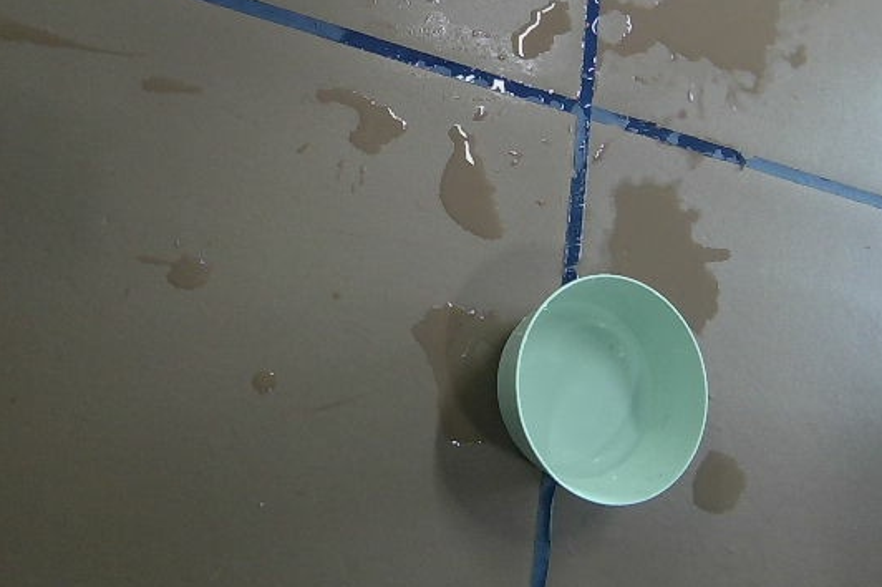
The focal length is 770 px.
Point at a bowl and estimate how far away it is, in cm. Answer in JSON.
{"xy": [602, 375], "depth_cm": 45.2}
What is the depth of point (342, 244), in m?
0.416
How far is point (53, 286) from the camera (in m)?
0.361
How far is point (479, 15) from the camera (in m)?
0.476
